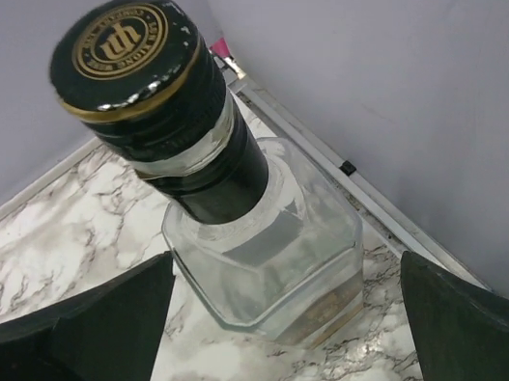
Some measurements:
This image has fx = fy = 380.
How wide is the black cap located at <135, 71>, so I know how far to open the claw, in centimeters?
3.1
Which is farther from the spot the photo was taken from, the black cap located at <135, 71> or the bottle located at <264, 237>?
bottle
